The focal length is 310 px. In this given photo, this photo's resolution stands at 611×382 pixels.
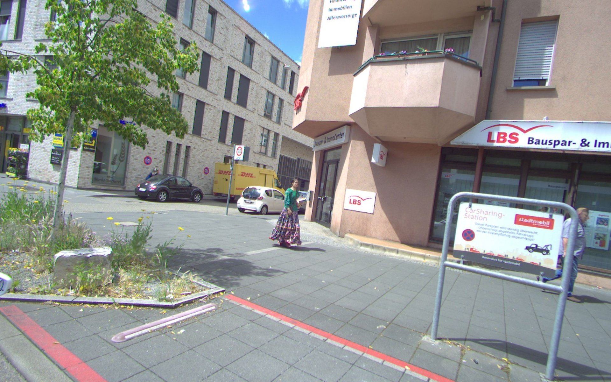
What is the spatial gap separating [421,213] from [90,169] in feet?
57.0

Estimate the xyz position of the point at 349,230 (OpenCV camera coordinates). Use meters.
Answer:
(1.34, 0.95, 9.97)

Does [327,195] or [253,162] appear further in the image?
[253,162]

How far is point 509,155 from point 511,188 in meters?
0.97

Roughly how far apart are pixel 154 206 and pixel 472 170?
43.8 ft

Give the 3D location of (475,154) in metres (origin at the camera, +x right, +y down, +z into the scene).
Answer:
(4.54, -1.17, 8.42)

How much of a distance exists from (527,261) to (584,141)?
18.3ft

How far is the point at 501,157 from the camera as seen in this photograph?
320 inches

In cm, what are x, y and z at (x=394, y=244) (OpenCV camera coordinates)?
(248, 123, 894)

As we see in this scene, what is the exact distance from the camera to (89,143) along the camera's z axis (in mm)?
5638

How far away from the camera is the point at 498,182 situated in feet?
27.4

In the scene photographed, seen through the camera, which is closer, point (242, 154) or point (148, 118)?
point (148, 118)

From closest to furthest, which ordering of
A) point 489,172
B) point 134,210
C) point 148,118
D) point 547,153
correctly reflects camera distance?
point 148,118 → point 547,153 → point 489,172 → point 134,210

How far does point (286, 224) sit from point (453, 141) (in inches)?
188

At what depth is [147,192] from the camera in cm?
1663

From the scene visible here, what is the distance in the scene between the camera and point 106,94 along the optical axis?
4.65 metres

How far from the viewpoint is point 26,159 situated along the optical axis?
71.7 ft

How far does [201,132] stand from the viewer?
2374 cm

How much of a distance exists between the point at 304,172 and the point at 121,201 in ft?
107

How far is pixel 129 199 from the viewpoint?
55.3 ft

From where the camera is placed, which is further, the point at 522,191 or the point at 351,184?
the point at 351,184

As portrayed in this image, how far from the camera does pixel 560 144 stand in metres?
7.01

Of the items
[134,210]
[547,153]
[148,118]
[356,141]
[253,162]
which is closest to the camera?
[148,118]
